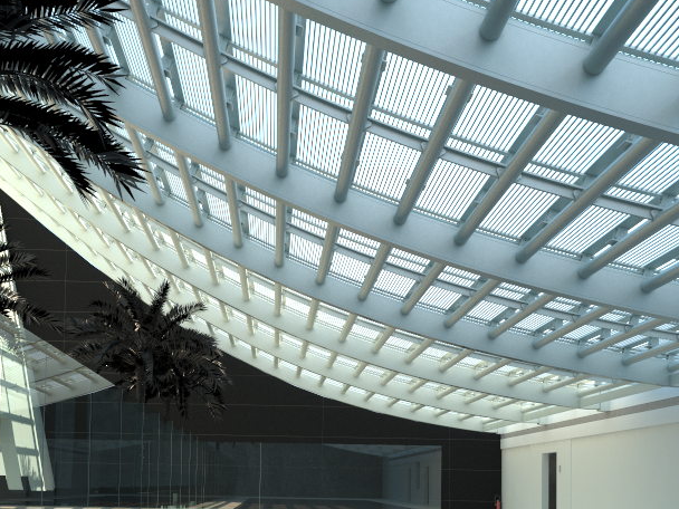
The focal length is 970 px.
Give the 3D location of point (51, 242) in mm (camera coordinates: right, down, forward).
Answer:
(-11743, -508, 39801)

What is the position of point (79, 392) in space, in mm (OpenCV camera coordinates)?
(-3532, 1844, 12964)

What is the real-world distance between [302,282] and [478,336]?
12.8ft

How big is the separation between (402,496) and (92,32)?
2728 cm

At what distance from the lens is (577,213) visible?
12.5 m

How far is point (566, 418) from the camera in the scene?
30.6 metres

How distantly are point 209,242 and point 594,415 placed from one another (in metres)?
13.2

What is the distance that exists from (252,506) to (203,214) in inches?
733

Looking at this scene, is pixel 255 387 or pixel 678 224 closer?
pixel 678 224

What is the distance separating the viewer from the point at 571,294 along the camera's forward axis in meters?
15.0

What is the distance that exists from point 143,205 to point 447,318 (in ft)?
22.7

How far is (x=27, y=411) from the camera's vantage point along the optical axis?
1014cm

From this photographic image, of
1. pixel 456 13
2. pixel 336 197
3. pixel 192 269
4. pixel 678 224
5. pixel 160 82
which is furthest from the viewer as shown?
pixel 192 269

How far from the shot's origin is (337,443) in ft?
127

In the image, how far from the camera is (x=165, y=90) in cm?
1415

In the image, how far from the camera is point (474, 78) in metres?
9.23

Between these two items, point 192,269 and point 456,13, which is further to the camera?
point 192,269

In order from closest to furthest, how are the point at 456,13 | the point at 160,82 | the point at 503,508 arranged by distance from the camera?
1. the point at 456,13
2. the point at 160,82
3. the point at 503,508

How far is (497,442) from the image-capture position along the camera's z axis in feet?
128

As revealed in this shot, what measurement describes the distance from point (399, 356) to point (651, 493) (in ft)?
24.3

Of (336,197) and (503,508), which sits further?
(503,508)

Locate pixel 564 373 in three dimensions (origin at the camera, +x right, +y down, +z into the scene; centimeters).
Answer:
(549, 292, 2410)

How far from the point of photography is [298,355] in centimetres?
3280
